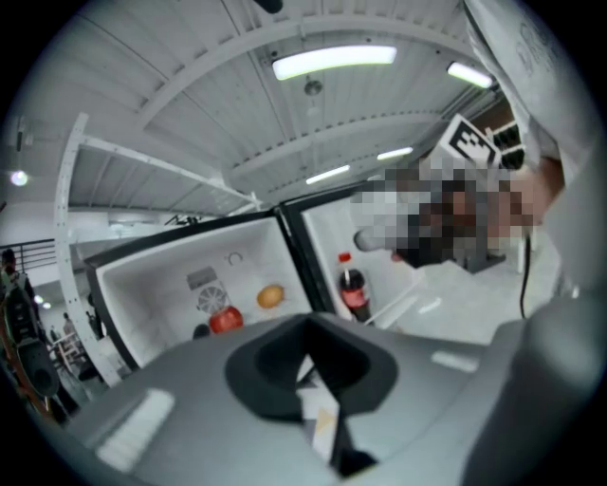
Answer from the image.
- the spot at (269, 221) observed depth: 0.345m
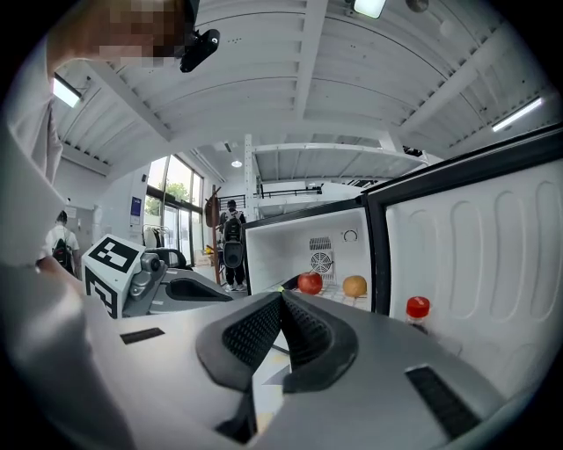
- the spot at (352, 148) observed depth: 0.901m
